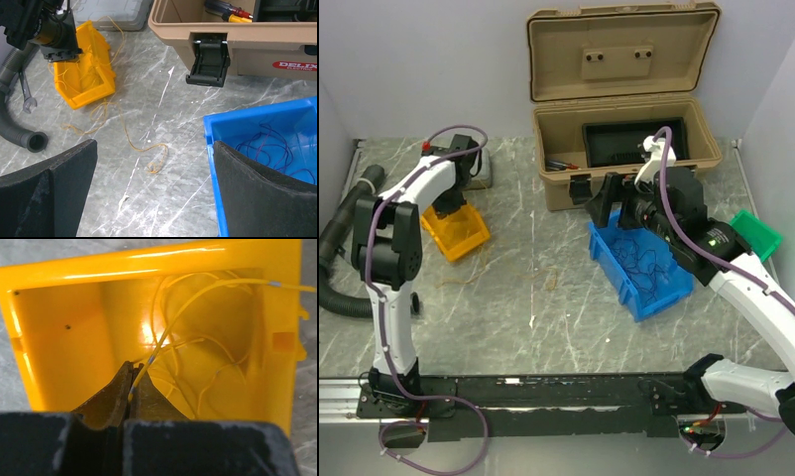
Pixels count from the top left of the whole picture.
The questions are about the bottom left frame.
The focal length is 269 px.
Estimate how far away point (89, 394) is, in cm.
16.9
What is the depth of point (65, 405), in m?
0.146
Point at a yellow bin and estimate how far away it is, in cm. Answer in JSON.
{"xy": [65, 340], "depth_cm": 14.6}
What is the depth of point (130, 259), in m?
0.094
